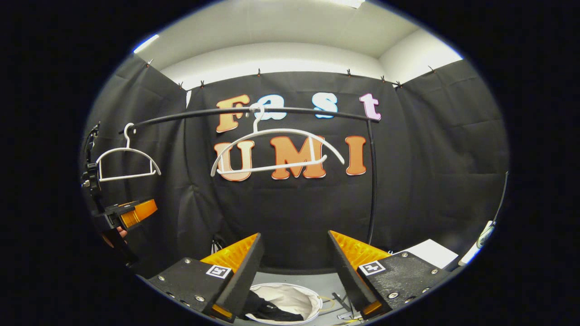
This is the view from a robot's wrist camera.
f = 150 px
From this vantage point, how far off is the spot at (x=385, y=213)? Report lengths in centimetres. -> 102.3 centimetres.
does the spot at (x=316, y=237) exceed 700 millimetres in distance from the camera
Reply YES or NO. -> YES.
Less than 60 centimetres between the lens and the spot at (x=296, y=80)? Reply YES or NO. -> NO.
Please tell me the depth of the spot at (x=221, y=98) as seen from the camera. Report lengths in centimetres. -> 108.3 centimetres.
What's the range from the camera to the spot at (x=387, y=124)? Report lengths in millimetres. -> 1050 millimetres.
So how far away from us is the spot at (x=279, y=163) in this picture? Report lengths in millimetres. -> 1062 millimetres.
